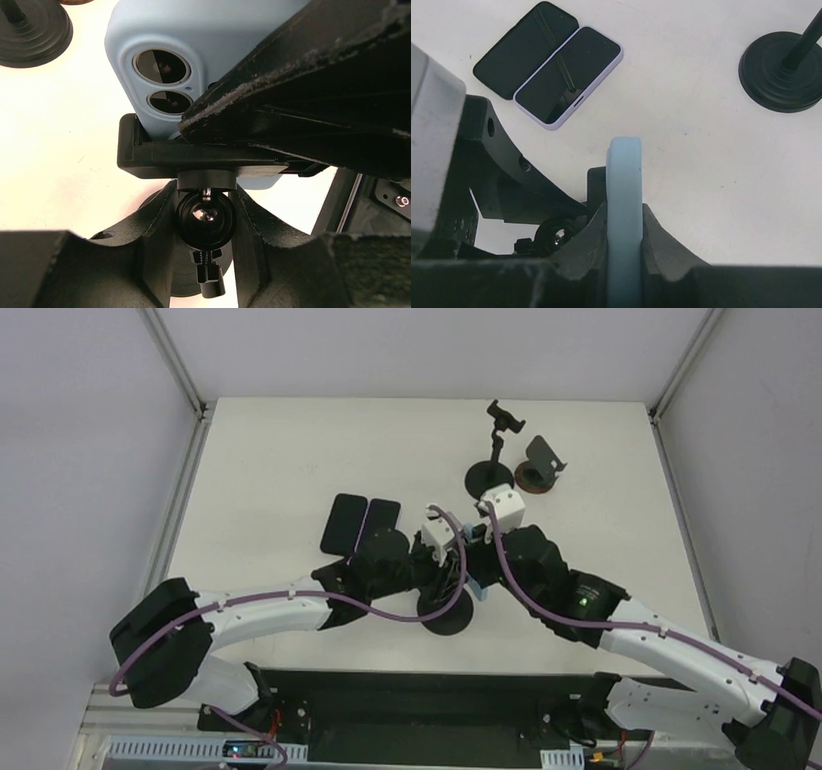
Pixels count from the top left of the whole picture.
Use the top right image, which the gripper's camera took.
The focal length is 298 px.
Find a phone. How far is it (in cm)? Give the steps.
Pixel: (625, 217)
Endpoints: (607, 243), (640, 243)
Span in the image = 640 - 607 = 33 px
Real span ≈ 1.1 cm
Depth = focal length · real span / span in the image = 298 · 1.1 / 33 = 9.9 cm
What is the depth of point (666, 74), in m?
0.391
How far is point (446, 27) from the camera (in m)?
0.430
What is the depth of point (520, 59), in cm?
39.5
